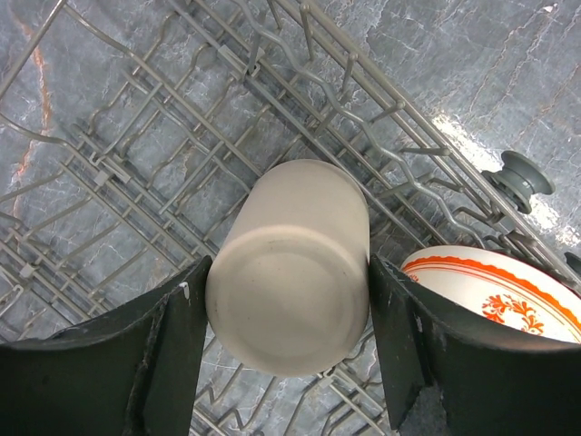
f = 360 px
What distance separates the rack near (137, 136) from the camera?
26.4 cm
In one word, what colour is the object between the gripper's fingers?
Beige
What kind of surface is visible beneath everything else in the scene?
It is a grey, mottled surface with a few rusty-looking streaks.
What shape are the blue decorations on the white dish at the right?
The decorations on the white dish are orange-red rather than blue, and they look floral.
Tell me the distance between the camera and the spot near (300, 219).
12.8 cm
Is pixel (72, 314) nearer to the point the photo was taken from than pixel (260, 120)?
no
